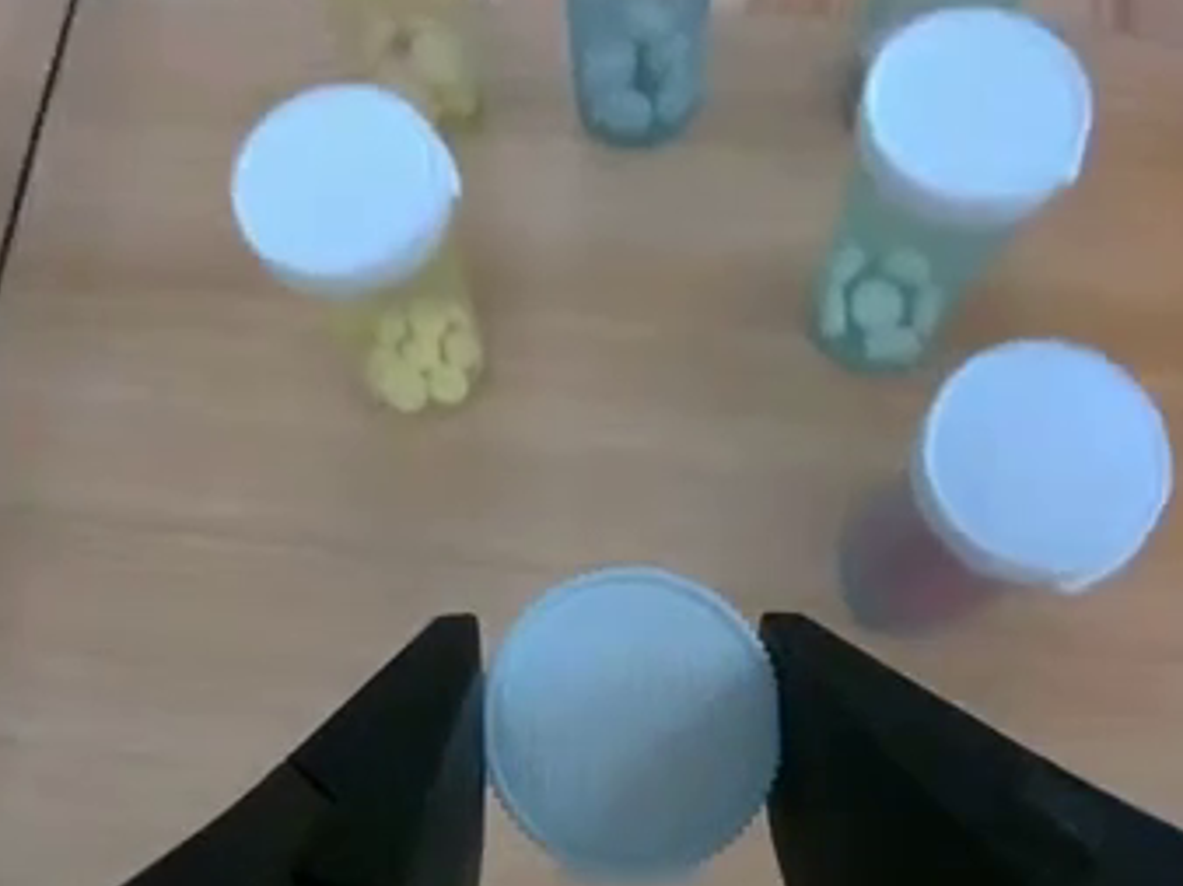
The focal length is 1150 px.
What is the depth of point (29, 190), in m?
0.212
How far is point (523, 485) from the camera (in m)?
0.190
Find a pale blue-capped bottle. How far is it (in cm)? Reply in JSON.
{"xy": [978, 85], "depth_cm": 13.4}
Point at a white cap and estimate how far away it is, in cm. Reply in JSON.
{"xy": [1041, 450], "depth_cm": 12.2}
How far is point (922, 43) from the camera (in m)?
0.136
